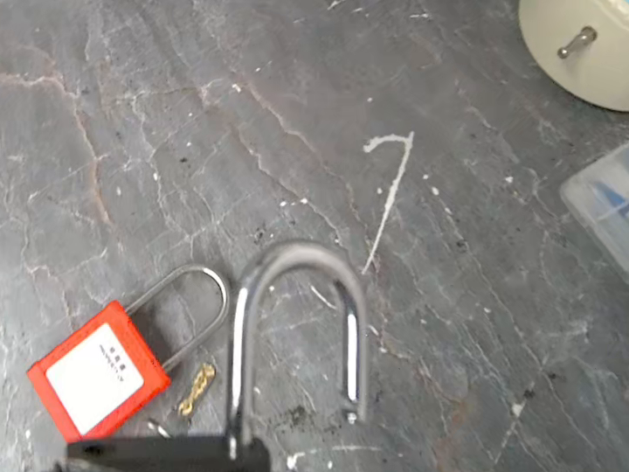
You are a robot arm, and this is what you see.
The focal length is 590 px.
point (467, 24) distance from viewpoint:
320 mm
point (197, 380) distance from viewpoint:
253 mm
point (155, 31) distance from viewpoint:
288 mm
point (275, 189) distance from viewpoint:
280 mm
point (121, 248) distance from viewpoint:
259 mm
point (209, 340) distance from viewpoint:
258 mm
